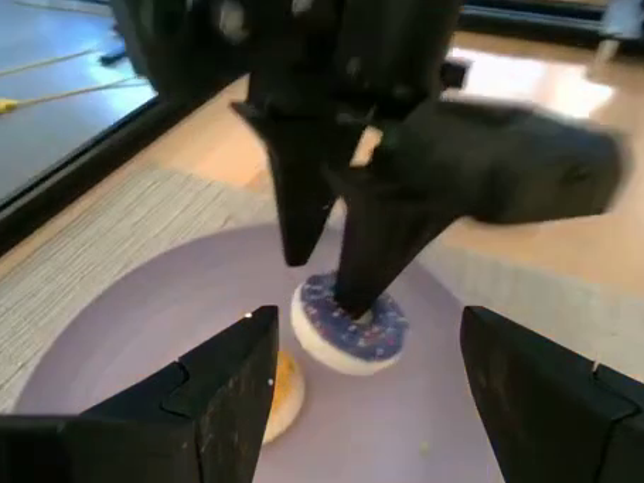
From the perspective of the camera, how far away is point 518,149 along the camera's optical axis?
99 millimetres

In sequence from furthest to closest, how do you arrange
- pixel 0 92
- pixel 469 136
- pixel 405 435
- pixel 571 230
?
pixel 0 92
pixel 571 230
pixel 405 435
pixel 469 136

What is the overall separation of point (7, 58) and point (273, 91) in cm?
332.1

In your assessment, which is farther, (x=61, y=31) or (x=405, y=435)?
(x=61, y=31)

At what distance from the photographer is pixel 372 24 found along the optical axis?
141 millimetres

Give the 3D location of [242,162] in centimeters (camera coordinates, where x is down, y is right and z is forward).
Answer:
(-5.9, -5.9, 34.4)

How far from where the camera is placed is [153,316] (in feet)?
0.751

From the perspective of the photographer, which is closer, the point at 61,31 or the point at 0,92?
the point at 0,92

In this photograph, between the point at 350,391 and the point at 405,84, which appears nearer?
the point at 405,84

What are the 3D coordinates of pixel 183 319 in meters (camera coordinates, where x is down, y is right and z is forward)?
(0.039, -0.070, 0.232)

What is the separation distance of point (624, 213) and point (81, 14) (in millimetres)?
3845

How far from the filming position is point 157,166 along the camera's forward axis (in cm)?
34.5

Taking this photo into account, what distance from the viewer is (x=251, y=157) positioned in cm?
34.8

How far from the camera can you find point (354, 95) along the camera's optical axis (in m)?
0.160

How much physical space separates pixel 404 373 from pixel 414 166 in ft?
0.384

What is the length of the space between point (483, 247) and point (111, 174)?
0.265 metres

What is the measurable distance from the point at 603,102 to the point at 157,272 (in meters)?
0.382

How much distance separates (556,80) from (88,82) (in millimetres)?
2636

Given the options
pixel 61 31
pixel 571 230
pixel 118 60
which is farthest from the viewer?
pixel 61 31

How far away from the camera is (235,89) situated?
16.80 inches

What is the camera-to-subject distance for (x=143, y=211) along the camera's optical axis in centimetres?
30.7

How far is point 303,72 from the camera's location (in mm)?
176

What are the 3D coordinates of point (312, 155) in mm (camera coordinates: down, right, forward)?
(-39, -4, 207)
